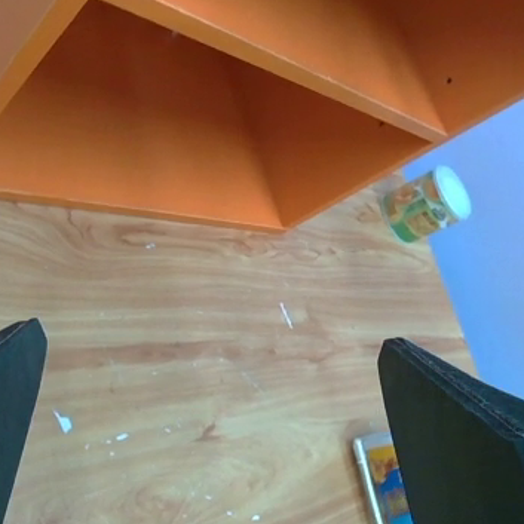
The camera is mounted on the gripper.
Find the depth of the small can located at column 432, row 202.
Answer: about 72.3 cm
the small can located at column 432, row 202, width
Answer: about 7.0 cm
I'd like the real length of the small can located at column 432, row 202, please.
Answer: about 10.7 cm
